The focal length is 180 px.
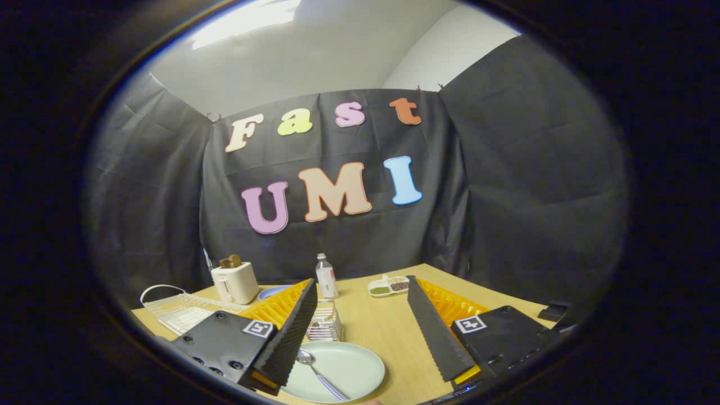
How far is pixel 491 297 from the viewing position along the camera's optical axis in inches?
14.24

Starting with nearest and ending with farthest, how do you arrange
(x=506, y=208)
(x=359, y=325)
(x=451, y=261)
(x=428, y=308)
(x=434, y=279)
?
(x=428, y=308)
(x=359, y=325)
(x=434, y=279)
(x=506, y=208)
(x=451, y=261)

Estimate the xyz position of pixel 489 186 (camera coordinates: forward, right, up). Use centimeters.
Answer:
(81.1, 66.1, 14.2)

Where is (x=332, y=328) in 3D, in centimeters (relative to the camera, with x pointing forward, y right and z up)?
(30.7, -6.9, -28.9)

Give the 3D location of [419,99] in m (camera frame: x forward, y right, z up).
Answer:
(1.096, 0.412, 0.942)

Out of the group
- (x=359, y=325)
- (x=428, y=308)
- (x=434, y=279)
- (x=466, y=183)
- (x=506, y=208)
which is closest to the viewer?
(x=428, y=308)

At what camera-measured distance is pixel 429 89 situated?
126.5 centimetres

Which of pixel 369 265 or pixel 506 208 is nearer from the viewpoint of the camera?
pixel 506 208

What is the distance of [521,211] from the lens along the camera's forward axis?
61.3cm

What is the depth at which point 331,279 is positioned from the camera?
588 mm

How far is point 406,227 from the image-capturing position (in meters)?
0.939

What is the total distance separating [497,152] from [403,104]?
2.513 ft

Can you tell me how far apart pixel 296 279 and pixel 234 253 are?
0.431 m

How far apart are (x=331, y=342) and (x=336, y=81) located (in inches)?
121.83

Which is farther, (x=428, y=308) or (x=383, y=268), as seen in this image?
(x=383, y=268)

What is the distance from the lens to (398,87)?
6.111 feet

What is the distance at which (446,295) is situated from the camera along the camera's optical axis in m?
0.105

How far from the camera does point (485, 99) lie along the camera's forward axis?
27.87 inches

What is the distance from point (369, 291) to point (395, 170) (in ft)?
2.396

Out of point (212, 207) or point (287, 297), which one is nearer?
point (287, 297)

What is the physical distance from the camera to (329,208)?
0.966m

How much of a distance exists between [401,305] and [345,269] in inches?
20.75

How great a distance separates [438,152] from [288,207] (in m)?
0.940
